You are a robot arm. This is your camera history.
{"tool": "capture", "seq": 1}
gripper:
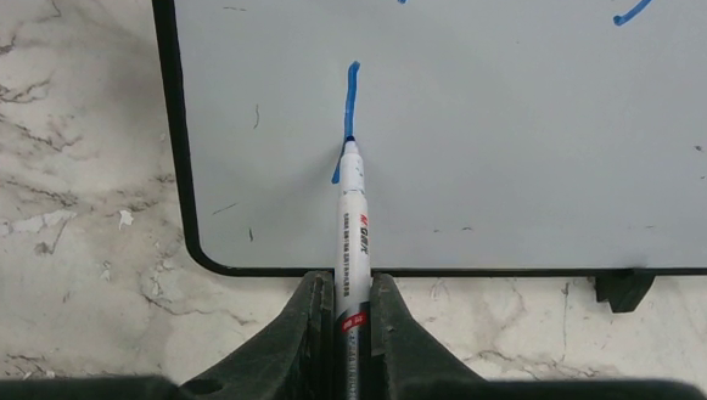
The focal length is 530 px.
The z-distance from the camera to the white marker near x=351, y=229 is 158 millimeters.
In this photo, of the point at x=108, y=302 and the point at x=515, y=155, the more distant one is the point at x=108, y=302.
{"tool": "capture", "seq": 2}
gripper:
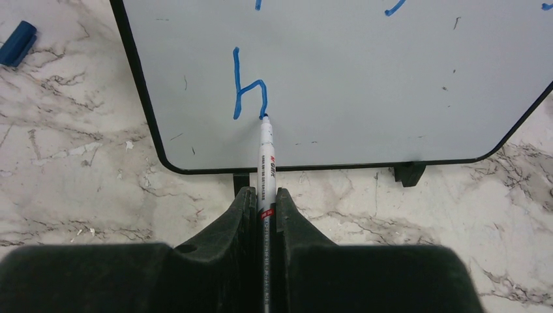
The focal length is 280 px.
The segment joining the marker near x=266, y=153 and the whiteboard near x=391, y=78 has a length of 103 millimeters.
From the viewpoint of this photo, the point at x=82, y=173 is 236 millimeters away.
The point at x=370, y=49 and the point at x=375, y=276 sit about 170 millimeters from each other.
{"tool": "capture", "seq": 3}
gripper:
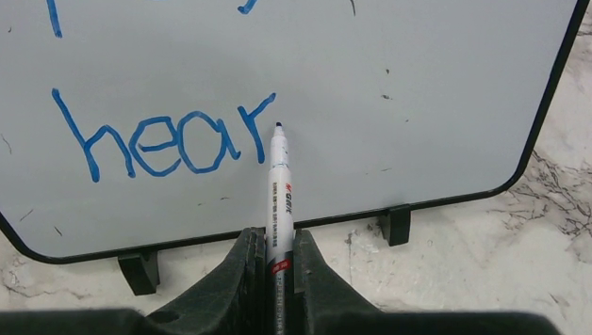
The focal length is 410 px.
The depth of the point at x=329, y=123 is 203 millimeters.
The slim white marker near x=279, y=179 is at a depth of 163 millimeters.
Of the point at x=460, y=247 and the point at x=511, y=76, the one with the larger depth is the point at x=460, y=247.
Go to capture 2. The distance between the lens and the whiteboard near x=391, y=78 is 190 millimeters.
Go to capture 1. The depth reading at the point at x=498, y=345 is 274 millimeters.
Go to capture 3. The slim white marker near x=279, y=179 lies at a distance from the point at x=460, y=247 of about 169 millimeters.
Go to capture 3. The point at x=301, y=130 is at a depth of 204 millimeters.
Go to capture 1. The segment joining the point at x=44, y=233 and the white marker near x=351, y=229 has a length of 167 millimeters.
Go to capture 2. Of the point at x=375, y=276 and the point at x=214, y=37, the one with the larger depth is the point at x=214, y=37.
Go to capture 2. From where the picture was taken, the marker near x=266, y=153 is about 160 millimeters away.
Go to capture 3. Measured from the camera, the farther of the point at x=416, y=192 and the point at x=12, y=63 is the point at x=416, y=192.
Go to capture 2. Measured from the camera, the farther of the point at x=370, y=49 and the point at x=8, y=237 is the point at x=8, y=237.
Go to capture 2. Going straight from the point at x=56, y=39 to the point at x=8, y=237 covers 171 millimeters.
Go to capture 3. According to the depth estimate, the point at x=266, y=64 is 180 millimeters from the camera.
